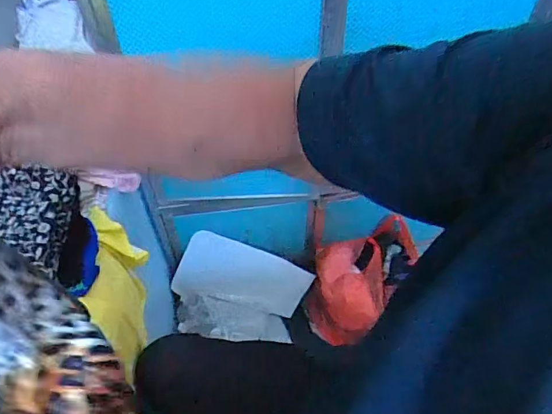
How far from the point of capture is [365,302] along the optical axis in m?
1.098

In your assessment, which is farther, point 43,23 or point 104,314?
point 43,23

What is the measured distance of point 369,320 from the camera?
3.632 feet

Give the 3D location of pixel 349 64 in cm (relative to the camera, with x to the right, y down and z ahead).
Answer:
(5.1, -10.2, 32.6)

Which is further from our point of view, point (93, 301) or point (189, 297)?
point (189, 297)

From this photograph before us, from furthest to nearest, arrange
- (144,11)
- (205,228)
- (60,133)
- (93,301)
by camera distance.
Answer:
(205,228) → (144,11) → (93,301) → (60,133)

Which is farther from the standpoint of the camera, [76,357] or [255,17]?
[255,17]

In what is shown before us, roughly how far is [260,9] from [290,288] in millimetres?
715

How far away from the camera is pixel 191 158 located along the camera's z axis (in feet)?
1.018

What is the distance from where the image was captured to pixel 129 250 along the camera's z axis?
74.6 cm

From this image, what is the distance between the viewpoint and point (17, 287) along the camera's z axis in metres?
0.195

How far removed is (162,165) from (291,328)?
101.5 cm

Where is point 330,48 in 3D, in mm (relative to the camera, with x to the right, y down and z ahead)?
(99, -294, 842)

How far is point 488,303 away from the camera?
23.9cm

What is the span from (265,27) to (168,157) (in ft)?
1.966

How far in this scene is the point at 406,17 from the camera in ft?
2.366

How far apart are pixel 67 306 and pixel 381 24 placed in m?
0.666

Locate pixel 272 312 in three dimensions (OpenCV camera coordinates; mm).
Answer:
(-11, 289, 1209)

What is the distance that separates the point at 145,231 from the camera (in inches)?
41.48

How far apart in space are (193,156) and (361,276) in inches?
34.53

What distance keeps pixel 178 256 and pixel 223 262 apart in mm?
120

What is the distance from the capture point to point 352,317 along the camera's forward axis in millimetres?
1106

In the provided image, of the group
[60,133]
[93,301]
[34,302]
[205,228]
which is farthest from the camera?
[205,228]
